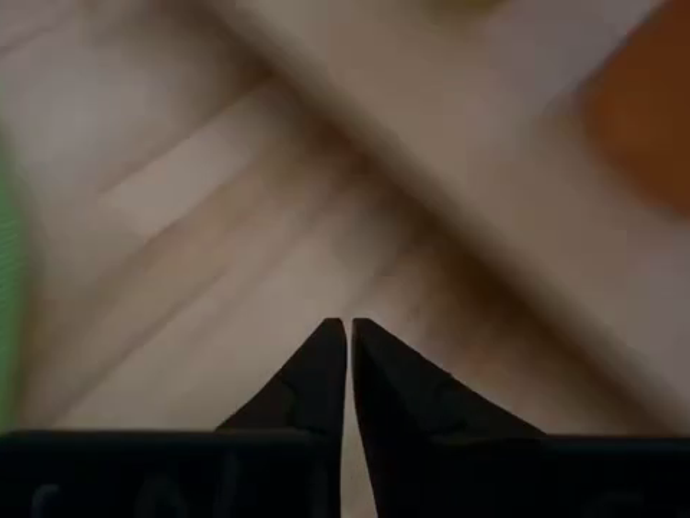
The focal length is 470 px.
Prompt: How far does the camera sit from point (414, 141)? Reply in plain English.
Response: The camera sees point (414, 141) at a depth of 6.1 inches.

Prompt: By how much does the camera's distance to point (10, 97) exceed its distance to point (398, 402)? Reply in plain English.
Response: The front-to-back separation from point (398, 402) back to point (10, 97) is 3.3 inches.

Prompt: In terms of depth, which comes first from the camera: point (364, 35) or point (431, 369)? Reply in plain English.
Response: In this photo, of point (364, 35) and point (431, 369), the one closer to the camera is point (431, 369).

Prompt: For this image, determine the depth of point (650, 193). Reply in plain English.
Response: The distance from the camera to point (650, 193) is 7.0 inches.

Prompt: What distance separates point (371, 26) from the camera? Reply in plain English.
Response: Relative to the camera, point (371, 26) sits at a depth of 6.5 inches.

